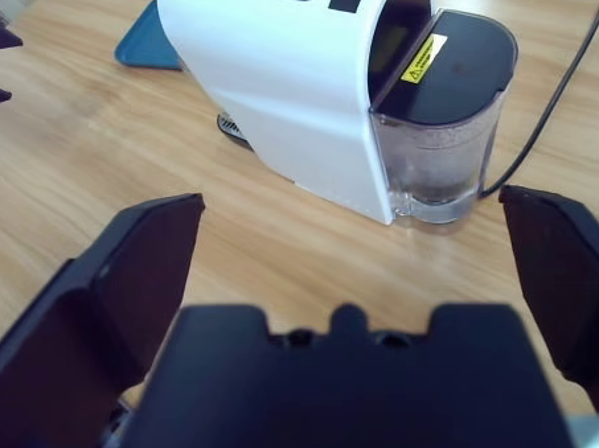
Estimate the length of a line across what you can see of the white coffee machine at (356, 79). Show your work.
Real span ≈ 26.1 cm
Edge pixels: (163, 24), (497, 119)
Apparent span = sqrt((497 - 163)^2 + (119 - 24)^2) = 347 px
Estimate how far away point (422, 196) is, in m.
0.33
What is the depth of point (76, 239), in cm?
47.5
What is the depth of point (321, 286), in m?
0.38
